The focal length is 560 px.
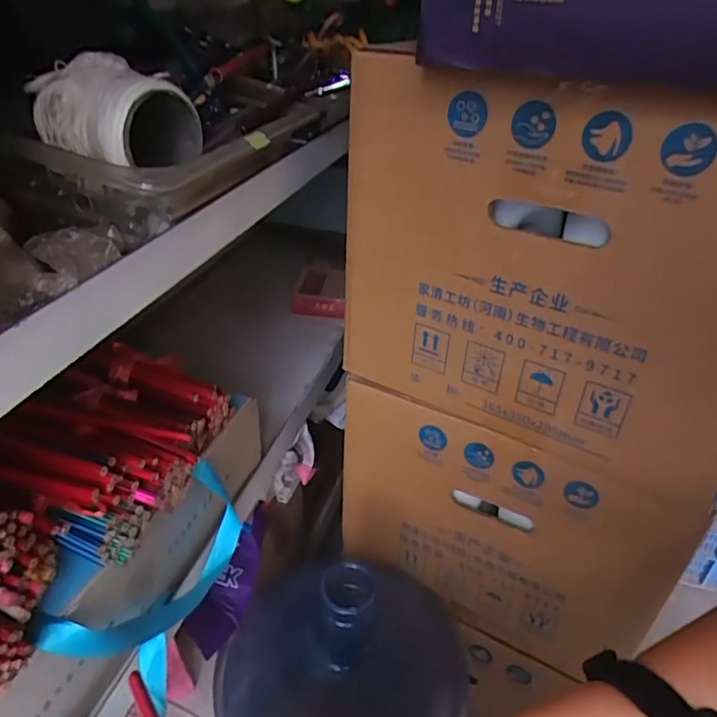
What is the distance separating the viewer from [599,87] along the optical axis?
1.184ft

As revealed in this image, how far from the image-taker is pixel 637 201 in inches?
15.03

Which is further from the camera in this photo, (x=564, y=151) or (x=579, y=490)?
(x=579, y=490)

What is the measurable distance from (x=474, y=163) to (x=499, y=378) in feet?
0.604

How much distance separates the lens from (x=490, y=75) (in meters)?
0.366

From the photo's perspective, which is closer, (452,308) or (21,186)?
(21,186)

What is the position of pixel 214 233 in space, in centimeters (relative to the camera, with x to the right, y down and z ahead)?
(-11.0, -9.5, 43.2)

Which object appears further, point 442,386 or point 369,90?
point 442,386

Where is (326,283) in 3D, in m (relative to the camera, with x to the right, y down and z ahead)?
(-0.059, -0.138, 1.040)

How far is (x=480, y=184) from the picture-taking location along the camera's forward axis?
42.8 cm

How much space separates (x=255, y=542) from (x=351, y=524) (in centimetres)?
12.3

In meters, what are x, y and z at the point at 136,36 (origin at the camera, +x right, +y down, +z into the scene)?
(-0.185, -0.268, 0.469)

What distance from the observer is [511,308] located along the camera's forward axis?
460 mm

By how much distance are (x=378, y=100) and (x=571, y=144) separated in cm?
14.7

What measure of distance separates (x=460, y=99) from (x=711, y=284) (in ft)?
0.714

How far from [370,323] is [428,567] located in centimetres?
31.9

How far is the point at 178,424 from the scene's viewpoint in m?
0.463

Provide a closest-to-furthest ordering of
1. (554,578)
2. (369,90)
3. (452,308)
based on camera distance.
1. (369,90)
2. (452,308)
3. (554,578)

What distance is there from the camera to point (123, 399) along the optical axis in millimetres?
490

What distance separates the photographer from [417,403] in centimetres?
56.5

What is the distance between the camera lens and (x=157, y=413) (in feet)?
1.595

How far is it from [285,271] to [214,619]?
0.587 meters

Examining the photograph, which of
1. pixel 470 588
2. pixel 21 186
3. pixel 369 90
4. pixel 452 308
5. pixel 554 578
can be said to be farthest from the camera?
pixel 470 588
